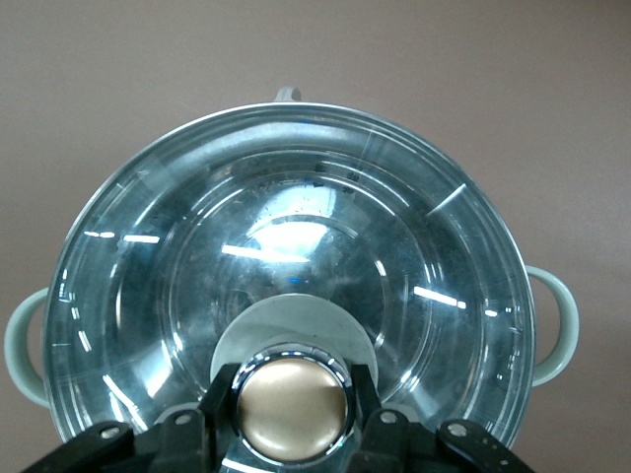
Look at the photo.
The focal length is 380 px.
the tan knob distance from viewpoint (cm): 13
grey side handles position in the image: <570, 325>
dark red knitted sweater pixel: no dark red knitted sweater in this image
